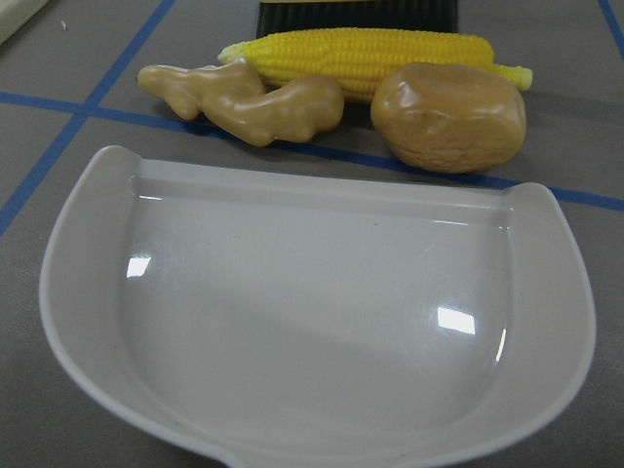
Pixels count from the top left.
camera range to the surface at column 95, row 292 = 21.4 centimeters
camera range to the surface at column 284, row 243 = 24.4 centimeters
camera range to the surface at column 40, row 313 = 21.3 centimeters
